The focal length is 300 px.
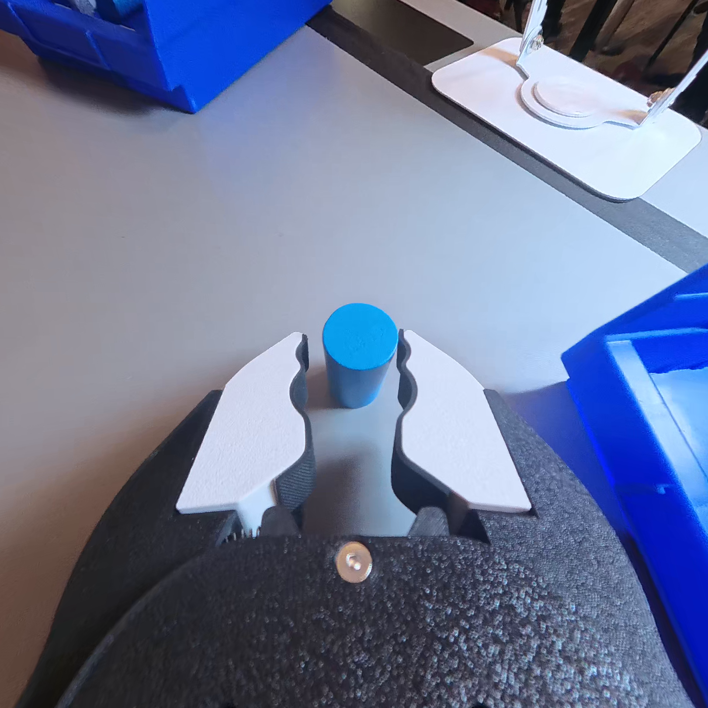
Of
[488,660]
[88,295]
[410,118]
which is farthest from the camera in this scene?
[410,118]

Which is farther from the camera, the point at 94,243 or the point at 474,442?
the point at 94,243

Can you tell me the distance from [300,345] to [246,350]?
74mm

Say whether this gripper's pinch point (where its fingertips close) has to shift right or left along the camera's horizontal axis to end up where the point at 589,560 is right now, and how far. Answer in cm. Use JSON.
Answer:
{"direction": "right", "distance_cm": 4.2}

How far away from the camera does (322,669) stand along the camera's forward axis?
3.9 centimetres

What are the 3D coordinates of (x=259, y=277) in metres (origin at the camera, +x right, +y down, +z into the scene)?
(-0.063, -0.051, 0.197)

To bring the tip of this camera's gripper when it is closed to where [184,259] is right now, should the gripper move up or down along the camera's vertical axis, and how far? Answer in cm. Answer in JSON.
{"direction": "up", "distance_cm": 5.5}

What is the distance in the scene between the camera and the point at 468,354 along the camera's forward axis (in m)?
0.181

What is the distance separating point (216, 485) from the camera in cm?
6.6

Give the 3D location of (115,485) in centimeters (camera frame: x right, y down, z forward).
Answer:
(-11.6, 6.4, 14.4)

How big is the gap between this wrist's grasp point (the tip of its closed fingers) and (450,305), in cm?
8.5

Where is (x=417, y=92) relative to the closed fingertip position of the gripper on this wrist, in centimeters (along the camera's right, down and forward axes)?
(6.3, -25.1, 14.9)

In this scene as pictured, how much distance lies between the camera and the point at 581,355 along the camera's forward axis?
141mm

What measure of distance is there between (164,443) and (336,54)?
0.416 meters

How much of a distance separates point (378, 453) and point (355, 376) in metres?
0.056

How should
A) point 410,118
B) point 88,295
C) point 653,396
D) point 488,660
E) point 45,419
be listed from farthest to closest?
point 410,118 → point 88,295 → point 45,419 → point 653,396 → point 488,660

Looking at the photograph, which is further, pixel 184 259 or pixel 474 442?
pixel 184 259

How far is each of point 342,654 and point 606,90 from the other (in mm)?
473

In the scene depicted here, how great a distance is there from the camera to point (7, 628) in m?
0.121

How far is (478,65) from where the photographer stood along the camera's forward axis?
311mm

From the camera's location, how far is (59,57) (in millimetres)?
271

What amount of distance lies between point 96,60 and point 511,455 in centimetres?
38.5

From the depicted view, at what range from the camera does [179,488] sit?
0.213ft

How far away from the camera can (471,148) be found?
26.2 cm

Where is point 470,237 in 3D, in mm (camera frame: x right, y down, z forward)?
(86, -86, 220)

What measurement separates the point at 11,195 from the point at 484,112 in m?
0.390

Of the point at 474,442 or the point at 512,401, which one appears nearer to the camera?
the point at 474,442
